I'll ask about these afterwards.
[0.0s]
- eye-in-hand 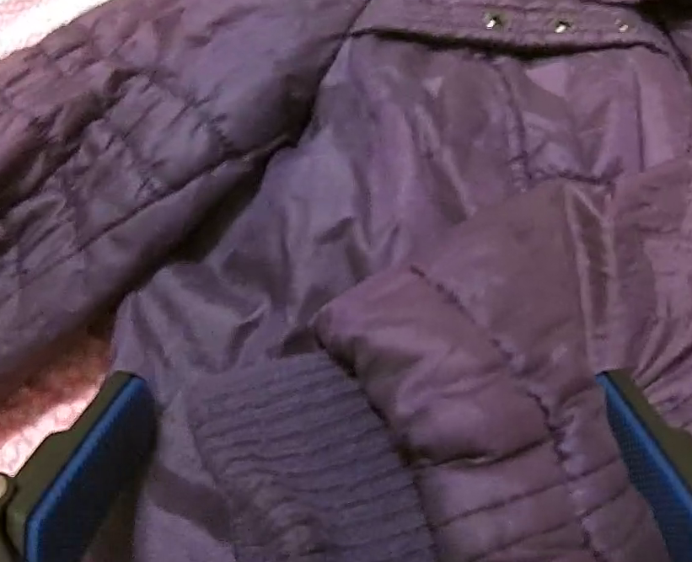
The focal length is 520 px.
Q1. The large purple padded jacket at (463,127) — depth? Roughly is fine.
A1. 13 centimetres

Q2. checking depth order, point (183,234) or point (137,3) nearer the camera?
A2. Point (183,234)

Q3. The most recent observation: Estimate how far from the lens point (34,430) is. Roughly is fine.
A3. 12 centimetres

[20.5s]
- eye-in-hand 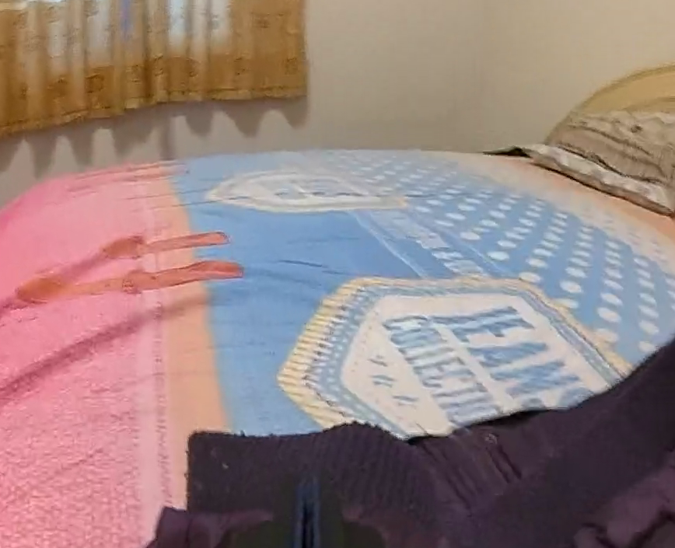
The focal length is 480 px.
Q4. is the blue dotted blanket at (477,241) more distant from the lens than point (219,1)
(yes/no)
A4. No

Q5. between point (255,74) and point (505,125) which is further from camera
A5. Point (505,125)

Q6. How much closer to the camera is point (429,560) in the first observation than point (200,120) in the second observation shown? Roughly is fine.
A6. 183 centimetres

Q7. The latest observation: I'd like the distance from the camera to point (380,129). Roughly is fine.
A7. 221 centimetres

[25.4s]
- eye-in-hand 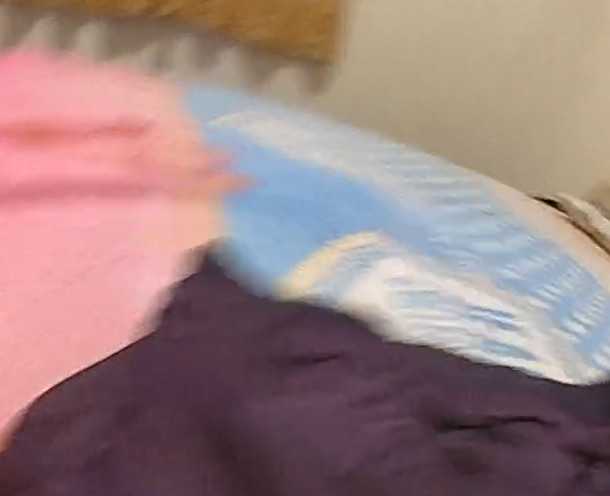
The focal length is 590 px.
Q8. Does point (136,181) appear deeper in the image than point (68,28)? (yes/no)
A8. No

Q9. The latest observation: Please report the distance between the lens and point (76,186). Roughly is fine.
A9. 48 centimetres

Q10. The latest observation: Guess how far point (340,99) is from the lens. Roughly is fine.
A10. 229 centimetres

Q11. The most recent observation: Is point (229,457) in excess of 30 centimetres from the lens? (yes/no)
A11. No

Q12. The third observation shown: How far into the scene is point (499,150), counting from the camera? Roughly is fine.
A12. 257 centimetres

